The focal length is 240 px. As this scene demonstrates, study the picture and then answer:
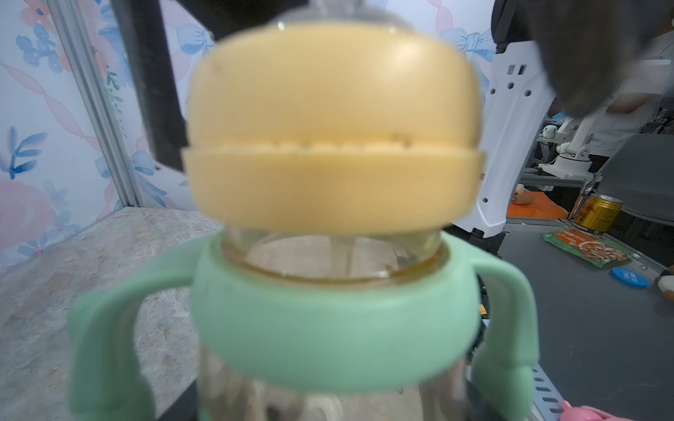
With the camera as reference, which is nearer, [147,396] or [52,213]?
[147,396]

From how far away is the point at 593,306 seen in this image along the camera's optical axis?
412mm

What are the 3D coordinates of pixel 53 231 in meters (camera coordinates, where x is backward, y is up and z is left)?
(-0.494, -0.033, 0.585)

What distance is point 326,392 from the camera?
44mm

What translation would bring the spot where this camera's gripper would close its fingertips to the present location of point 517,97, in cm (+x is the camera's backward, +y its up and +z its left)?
(-14.7, 16.4, -19.2)

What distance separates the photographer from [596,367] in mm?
317

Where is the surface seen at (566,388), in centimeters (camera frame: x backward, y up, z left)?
(-29.0, -20.1, -29.0)

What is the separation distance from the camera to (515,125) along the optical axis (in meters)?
0.25

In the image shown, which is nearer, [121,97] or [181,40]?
[181,40]

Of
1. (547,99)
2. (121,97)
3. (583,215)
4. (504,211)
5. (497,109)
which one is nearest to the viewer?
(547,99)

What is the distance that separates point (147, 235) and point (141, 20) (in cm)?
57.6

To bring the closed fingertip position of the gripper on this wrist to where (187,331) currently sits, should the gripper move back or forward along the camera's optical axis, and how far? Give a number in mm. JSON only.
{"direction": "forward", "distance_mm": 232}

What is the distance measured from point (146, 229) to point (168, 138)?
592mm

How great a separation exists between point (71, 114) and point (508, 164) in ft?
2.71

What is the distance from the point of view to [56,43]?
1.598 feet

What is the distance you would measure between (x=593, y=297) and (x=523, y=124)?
0.41m

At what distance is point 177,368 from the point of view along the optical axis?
285 millimetres

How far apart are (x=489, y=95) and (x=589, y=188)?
69.7cm

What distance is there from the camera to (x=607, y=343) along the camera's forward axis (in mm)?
350

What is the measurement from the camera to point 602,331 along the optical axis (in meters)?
0.37

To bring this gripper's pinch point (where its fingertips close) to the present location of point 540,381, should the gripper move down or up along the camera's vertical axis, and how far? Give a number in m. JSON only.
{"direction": "down", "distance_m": 0.146}

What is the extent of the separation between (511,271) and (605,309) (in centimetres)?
56.6

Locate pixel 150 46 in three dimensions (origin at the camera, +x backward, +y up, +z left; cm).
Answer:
(-6.7, 4.5, 5.2)

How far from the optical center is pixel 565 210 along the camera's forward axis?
2.509 ft

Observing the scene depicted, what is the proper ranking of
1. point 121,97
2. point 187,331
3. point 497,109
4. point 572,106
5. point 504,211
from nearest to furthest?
1. point 572,106
2. point 497,109
3. point 504,211
4. point 187,331
5. point 121,97

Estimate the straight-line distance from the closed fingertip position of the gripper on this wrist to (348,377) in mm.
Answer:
56

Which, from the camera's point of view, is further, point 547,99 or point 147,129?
point 547,99
